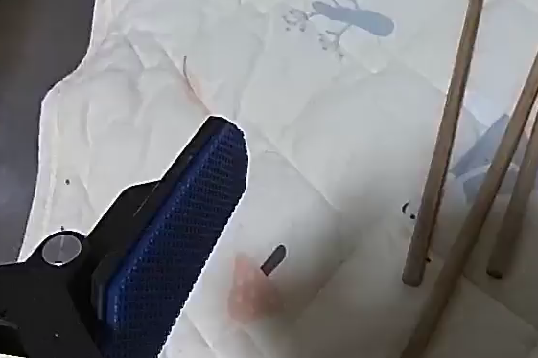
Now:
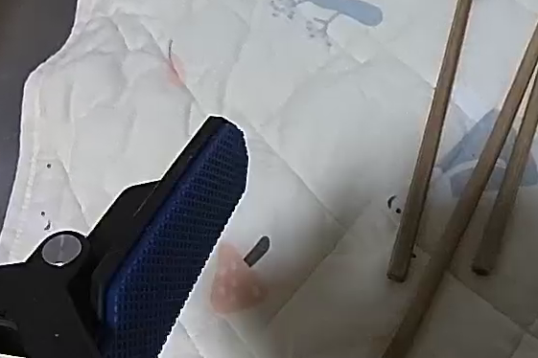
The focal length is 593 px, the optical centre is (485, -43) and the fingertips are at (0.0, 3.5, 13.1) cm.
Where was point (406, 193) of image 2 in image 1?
[419, 200]
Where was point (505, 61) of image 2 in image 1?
[516, 67]
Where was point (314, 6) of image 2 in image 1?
[325, 18]
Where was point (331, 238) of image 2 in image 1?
[346, 246]
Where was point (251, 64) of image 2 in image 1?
[265, 78]
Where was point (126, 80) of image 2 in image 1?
[141, 98]
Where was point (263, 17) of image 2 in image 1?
[276, 32]
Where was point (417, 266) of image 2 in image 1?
[432, 271]
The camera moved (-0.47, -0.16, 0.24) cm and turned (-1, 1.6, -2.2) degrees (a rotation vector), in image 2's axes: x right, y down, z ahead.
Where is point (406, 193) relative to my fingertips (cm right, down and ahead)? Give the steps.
Match in image 1: (419, 200)
Lens distortion: large, but it mostly cancels out here
With the camera's turn undone = (419, 200) rotated by (1, -1.6, 2.2) degrees = (394, 186)
Parallax in x = 394 - 406 = -12 px
Pixels from centre = 394 - 485 = -91 px
Depth = (focal length × move right - pixels from centre × move ahead) / parallax = (593 × (-0.47) - (-91) × 0.24) / (-12) = (-278.71 - (-21.84)) / (-12) = -256.87 / (-12) = 21.4 cm
Right of the camera ≈ -3.0 cm
Down from the camera ≈ 9.1 cm
From the fingertips = (right, down, depth) - fingertips = (-3.0, 9.1, 21.4) - (0.0, 3.5, 13.1) = (-3.0, 5.6, 8.3) cm
Would closing now pinch that exact spot? no
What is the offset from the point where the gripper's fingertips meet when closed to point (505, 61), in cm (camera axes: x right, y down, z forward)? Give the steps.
Match in image 1: (516, 67)
Lens distortion: small
With the camera's turn undone = (516, 67) rotated by (1, -1.6, 2.2) degrees = (495, 57)
Parallax in x = 495 - 505 = -10 px
Pixels from centre = 495 - 485 = 10 px
Depth = (focal length × move right - pixels from centre × move ahead) / parallax = (593 × (-0.47) - 10 × 0.24) / (-10) = (-278.71 - 2.4) / (-10) = -281.11 / (-10) = 28.1 cm
Right of the camera = (x - centre x) × depth / focal length = (505 - 485) × 28.1 / 593 = 0.9 cm
Down from the camera = (y - centre y) × depth / focal length = (61 - (-43)) × 28.1 / 593 = 4.9 cm
From the fingertips = (right, down, depth) - fingertips = (0.9, 4.9, 28.1) - (0.0, 3.5, 13.1) = (0.9, 1.4, 15.0) cm
Would closing now pinch that exact spot? no
